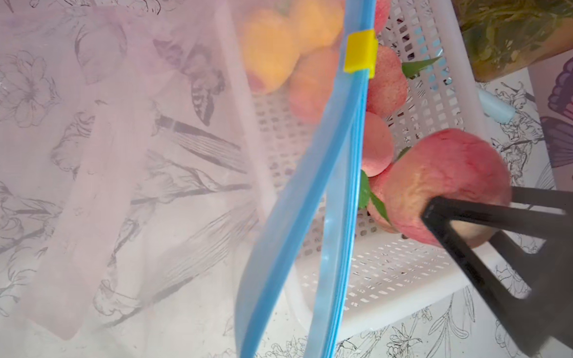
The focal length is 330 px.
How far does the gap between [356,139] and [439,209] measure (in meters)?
0.115

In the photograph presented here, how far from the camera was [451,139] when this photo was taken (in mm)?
221

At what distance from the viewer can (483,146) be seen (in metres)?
0.218

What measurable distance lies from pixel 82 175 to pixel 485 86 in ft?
1.958

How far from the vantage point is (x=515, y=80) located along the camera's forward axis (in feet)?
2.032

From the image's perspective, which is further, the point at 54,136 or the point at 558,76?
the point at 558,76

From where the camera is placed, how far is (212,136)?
1.125ft

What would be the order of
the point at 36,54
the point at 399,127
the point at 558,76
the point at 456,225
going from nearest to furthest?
the point at 456,225 → the point at 36,54 → the point at 399,127 → the point at 558,76

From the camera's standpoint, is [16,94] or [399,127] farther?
[399,127]

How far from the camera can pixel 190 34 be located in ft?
1.158

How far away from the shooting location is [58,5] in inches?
11.58

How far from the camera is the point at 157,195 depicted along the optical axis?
305mm

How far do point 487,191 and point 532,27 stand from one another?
395 millimetres

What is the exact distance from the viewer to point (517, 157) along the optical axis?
1.894 ft

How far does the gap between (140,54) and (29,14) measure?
3.94 inches

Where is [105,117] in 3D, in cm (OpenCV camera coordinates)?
(-17.3, -5.4, 29.6)

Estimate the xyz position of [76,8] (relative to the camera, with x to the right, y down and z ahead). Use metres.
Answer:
(-0.203, -0.154, 0.302)

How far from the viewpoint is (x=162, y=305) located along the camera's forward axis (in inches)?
11.38

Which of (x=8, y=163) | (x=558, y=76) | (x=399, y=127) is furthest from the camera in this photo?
(x=558, y=76)

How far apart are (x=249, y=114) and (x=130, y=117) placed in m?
0.136

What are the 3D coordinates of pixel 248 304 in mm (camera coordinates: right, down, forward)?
(-11, 33, 91)

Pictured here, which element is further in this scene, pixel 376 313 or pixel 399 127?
pixel 399 127

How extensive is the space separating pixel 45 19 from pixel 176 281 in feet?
0.850
